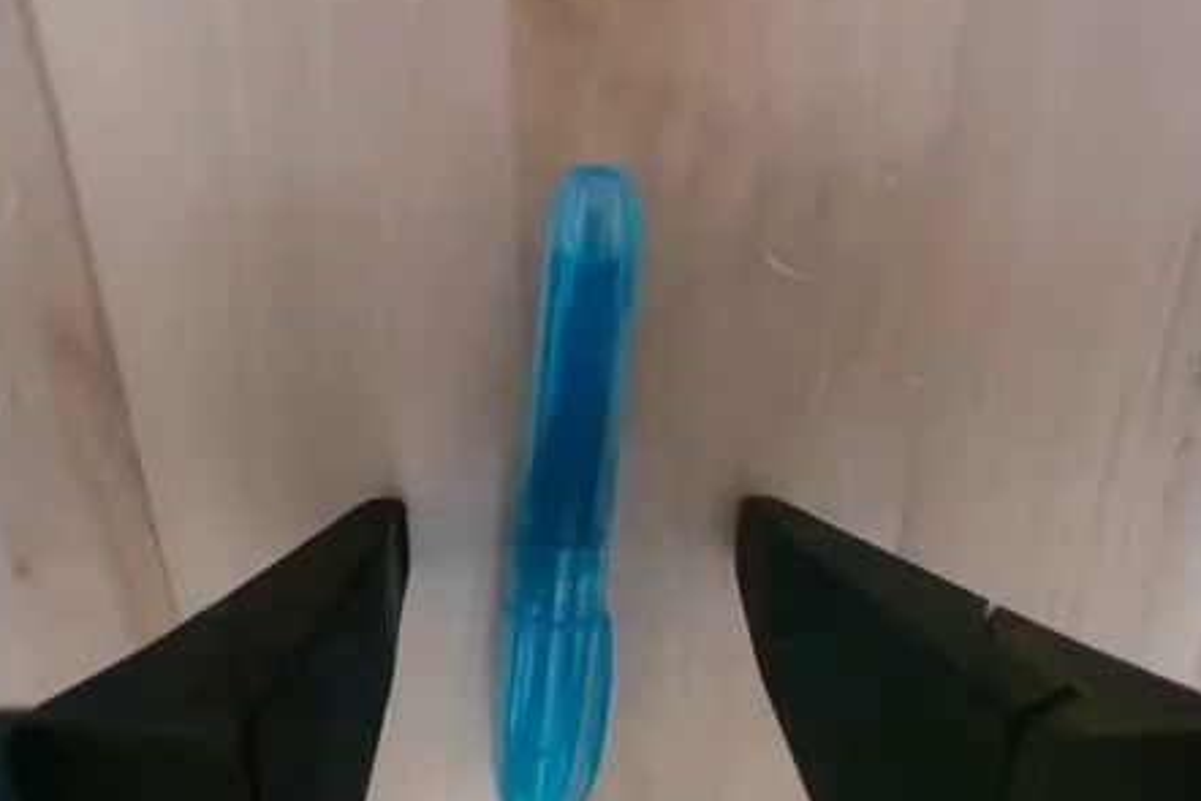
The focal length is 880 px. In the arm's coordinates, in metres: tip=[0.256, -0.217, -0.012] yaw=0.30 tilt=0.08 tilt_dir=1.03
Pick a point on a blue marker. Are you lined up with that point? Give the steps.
Blue marker: pixel (552, 726)
Spot straight below the gripper: (577, 544)
Error right in the image ≈ -0.003 m
Error up in the image ≈ -0.021 m
Image right, in the arm's axes = (cos(yaw), sin(yaw)) = (cos(0.30), sin(0.30)) = (0.955, 0.296)
Image up, in the arm's axes = (-sin(yaw), cos(yaw)) = (-0.296, 0.955)
Move = error right * image right + error up * image up = -0.003 * (0.955, 0.296) + (-0.021) * (-0.296, 0.955) = (0.003, -0.021) m
Goal = tip + move = (0.256, -0.217) + (0.003, -0.021) = (0.259, -0.238) m
Distance to move = sqrt(0.003^2 + (-0.021)^2) = 0.021 m
Lined up (within 0.02 m)? 0.021 >= 0.02, so no
